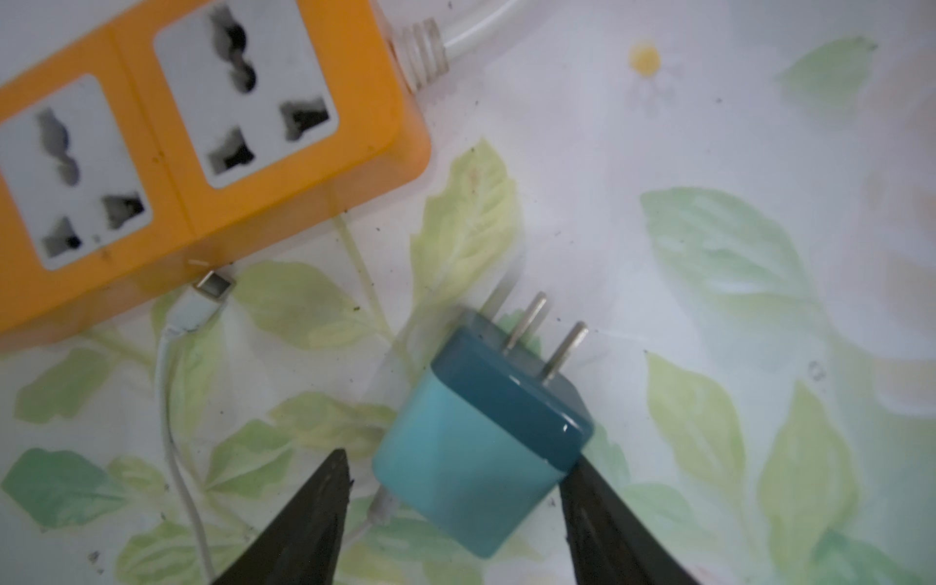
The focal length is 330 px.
Input: Sweeping sideways from the photo's centre, which direction gets you to the edge without ever passing the orange power strip, left or right?
Output: right
Input: Taking horizontal pixel position as a number rising toward the right, does the teal plug adapter score higher than the orange power strip?
Output: yes
Input: Which of the teal plug adapter or the orange power strip survives longer if the picture is cropped downward from its top?
Output: the teal plug adapter
